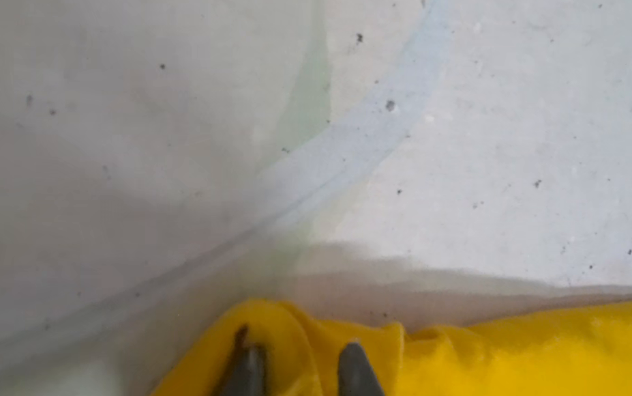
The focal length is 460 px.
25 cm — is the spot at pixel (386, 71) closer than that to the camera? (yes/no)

Yes

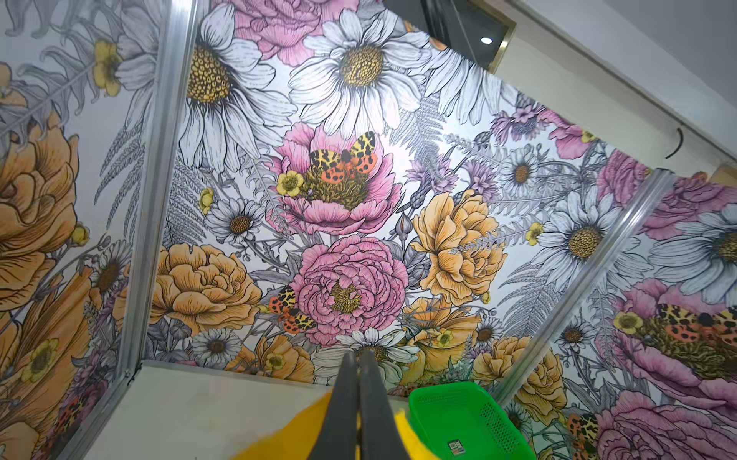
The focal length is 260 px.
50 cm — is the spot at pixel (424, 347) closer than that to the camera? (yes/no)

No

